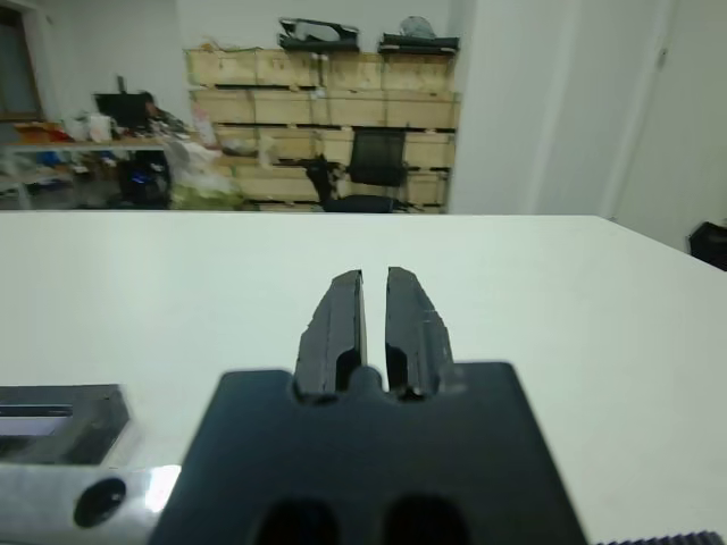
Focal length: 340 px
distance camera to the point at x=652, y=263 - 0.46 metres
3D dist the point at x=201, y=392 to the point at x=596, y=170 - 3.01 metres
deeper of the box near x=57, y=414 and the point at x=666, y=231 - the point at x=666, y=231
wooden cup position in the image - no wooden cup visible
